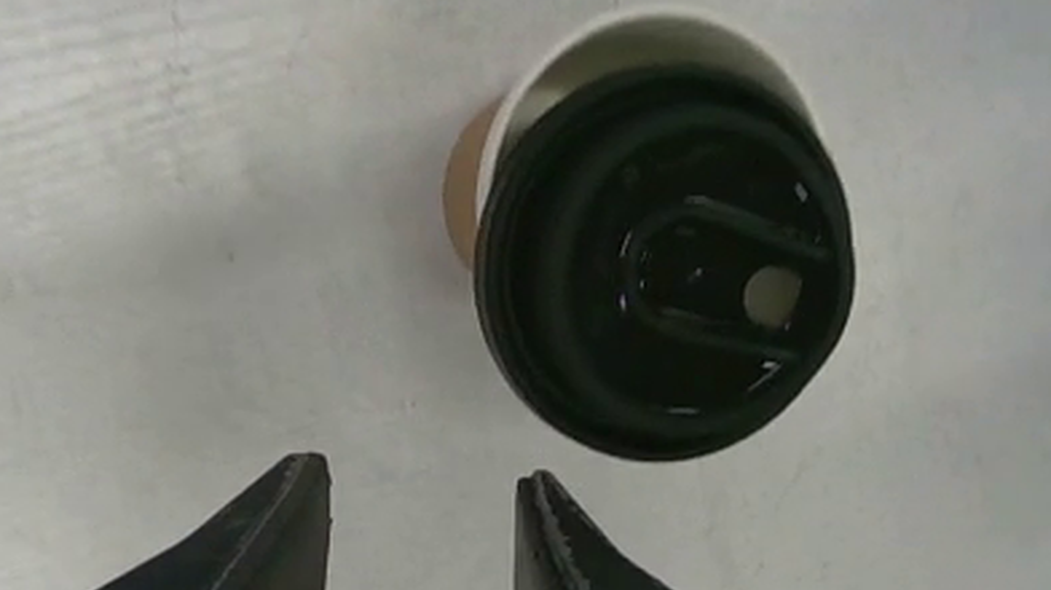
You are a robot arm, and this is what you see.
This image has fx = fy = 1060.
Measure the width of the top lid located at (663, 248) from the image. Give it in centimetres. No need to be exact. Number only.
8

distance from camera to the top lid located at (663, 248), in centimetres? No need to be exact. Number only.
22

